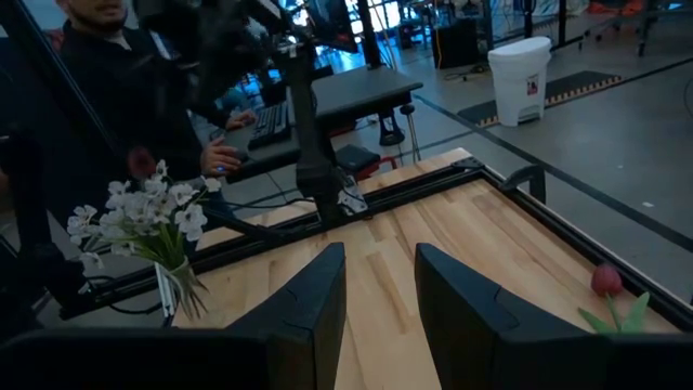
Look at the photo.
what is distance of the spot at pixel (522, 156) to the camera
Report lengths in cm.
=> 250.2 centimetres
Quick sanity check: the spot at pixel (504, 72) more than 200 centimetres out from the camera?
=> Yes
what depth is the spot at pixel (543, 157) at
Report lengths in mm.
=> 2414 millimetres
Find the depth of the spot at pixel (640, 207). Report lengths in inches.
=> 69.9 inches
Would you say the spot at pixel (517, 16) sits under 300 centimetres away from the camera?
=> No
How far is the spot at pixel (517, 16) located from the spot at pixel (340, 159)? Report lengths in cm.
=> 395.1 centimetres
